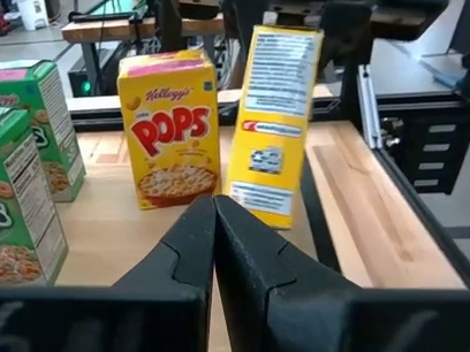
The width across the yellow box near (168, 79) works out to 7 centimeters.
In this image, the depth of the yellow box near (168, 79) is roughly 25 centimeters.
